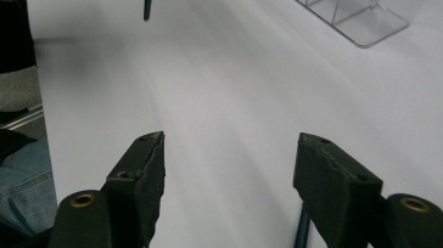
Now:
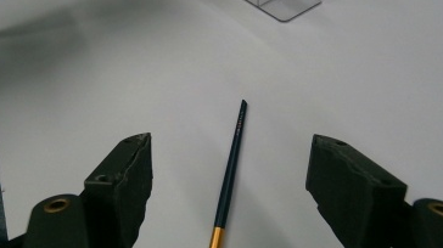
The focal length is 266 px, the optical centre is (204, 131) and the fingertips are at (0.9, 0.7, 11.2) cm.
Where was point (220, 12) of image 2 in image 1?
[288, 29]
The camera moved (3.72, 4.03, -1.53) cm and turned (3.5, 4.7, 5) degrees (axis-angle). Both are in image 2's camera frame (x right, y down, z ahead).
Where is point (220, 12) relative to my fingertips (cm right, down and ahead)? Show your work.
In image 1: (288, 29)
Lens distortion: small
With the camera's turn undone = (288, 29) rotated by (-3.5, -4.7, -5) degrees = (255, 43)
Disparity in x = 255 − 220 = 35 px
Pixels from centre = 255 − 204 = 51 px
Depth = (focal length × move right − pixels from centre × move ahead) ÷ disparity = (266 × 3.72 − 51 × (-1.53)) ÷ 35 = (989.52 − (-78.03)) ÷ 35 = 1067.55 ÷ 35 = 30.5 cm
Right of the camera = (x − centre x) × depth ÷ focal length = (220 − 204) × 30.5 ÷ 266 = 1.8 cm
Down from the camera = (y − centre y) × depth ÷ focal length = (12 − 131) × 30.5 ÷ 266 = -13.6 cm
Offset = (right, down, depth) − fingertips = (1.8, -13.6, 30.5) − (0.9, 0.7, 11.2) = (0.9, -14.3, 19.3) cm
Would the fingertips close on that exact spot? no
